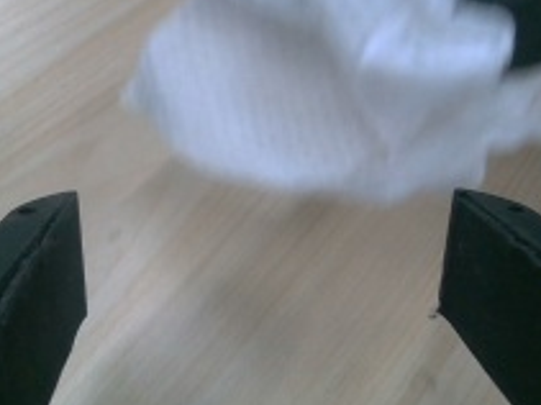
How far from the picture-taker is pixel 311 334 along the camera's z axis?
0.461ft

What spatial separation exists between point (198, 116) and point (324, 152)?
0.094 ft

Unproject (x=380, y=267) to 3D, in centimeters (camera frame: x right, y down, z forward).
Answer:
(2.9, 1.7, 15.2)

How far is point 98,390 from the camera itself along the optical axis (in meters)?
0.126

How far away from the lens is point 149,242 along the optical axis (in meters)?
0.146

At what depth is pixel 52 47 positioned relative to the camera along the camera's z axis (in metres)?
0.174

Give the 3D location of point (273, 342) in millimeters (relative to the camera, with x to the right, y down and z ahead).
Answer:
(0, 34, 138)

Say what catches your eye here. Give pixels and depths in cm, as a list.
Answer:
- wipe (360,78): 10.6 cm

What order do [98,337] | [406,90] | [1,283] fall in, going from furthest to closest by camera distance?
[98,337] → [406,90] → [1,283]

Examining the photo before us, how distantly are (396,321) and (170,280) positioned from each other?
58 millimetres

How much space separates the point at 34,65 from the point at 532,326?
0.506 ft

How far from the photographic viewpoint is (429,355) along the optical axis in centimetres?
14.2

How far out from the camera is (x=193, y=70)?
121 millimetres

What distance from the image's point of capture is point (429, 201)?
0.542ft

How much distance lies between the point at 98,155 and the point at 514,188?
12.2cm

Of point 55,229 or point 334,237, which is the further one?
point 334,237

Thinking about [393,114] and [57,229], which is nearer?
[57,229]

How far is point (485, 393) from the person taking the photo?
0.458ft
